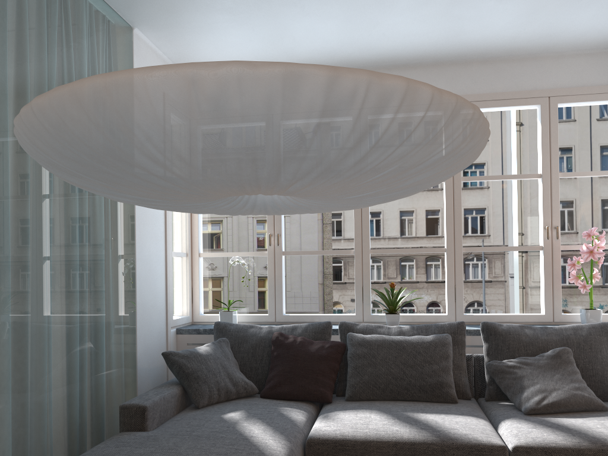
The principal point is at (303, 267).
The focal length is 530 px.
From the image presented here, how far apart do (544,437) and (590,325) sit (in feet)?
3.64

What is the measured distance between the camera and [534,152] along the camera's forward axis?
50.2m

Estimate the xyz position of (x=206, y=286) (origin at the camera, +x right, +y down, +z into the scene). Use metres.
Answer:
(-11.89, 2.31, 63.92)

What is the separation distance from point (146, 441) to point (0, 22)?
6.32 feet

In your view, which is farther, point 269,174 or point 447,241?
point 447,241

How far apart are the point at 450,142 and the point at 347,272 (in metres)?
59.3

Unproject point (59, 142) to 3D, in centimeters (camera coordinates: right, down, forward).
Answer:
(-60, -31, 130)

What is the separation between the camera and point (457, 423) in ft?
8.81

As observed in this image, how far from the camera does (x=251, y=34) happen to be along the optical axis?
345cm

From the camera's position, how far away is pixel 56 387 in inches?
99.2

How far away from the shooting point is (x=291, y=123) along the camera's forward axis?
3.72 feet

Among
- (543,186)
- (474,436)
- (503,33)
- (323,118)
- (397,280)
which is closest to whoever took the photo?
(323,118)

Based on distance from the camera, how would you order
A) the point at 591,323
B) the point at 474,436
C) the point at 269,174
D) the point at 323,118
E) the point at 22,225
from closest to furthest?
the point at 323,118, the point at 269,174, the point at 22,225, the point at 474,436, the point at 591,323

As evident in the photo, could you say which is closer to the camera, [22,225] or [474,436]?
[22,225]

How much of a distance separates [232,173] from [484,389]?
2.62 metres

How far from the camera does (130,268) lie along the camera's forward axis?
3.26m

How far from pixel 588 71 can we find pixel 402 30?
4.81 feet

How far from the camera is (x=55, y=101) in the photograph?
1179 mm

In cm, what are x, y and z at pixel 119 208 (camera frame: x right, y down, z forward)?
(-110, -35, 313)

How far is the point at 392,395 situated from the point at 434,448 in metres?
0.66

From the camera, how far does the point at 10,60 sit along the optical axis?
2249 mm

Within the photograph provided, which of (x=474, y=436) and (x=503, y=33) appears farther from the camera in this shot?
(x=503, y=33)

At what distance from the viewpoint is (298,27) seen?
11.1 ft
